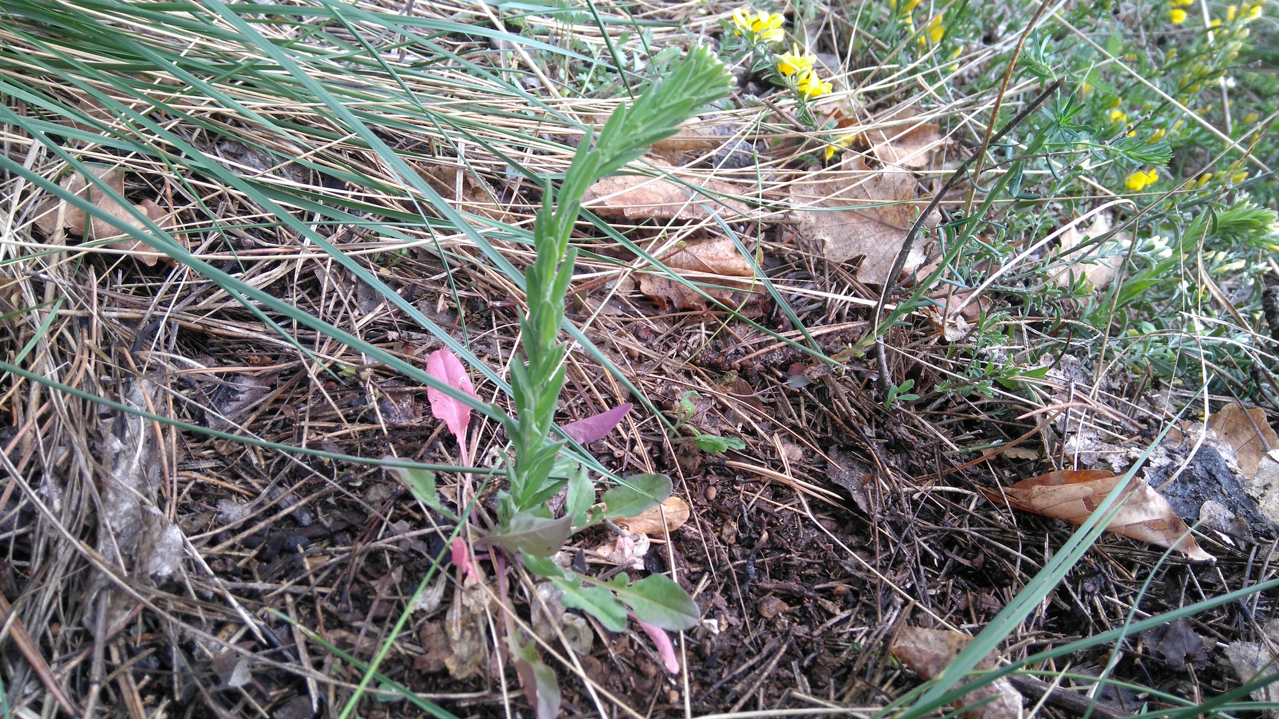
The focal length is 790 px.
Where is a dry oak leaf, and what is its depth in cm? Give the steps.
Pixel: (1088, 495)
Opposite edges: (984, 487), (1214, 557)
Size in the image = √((1214 − 984)² + (557 − 487)²) = 240 px
Real size ≈ 9.1 cm
Depth = focal length × real size / size in the image = 790 × 9.1 / 240 = 30.0 cm
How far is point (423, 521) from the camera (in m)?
0.254
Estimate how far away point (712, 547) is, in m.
0.273
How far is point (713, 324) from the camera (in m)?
0.337
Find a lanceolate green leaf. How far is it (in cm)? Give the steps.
Pixel: (531, 535)
Opposite edges: (476, 540), (571, 530)
Size in the image = √((571 − 476)² + (540 − 530)²) = 96 px
Real size ≈ 2.8 cm
Depth = focal length × real size / size in the image = 790 × 2.8 / 96 = 23.0 cm
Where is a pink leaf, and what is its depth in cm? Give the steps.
Pixel: (445, 402)
Opposite edges: (440, 350), (464, 461)
Size in the image = √((464 − 440)² + (461 − 350)²) = 114 px
Real size ≈ 3.9 cm
Depth = focal length × real size / size in the image = 790 × 3.9 / 114 = 27.0 cm
